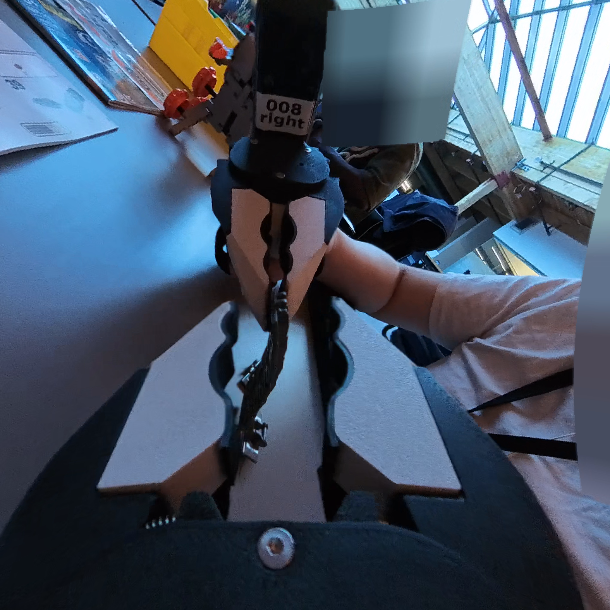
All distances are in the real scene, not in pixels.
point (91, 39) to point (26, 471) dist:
462 mm.
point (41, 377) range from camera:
118 mm.
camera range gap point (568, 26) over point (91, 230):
5266 mm.
